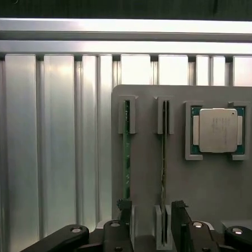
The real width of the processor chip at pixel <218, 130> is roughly 3.7 centimeters.
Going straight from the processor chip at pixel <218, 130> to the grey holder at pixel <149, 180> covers 8.5 centimeters.
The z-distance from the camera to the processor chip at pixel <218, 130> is 21.6 centimeters.
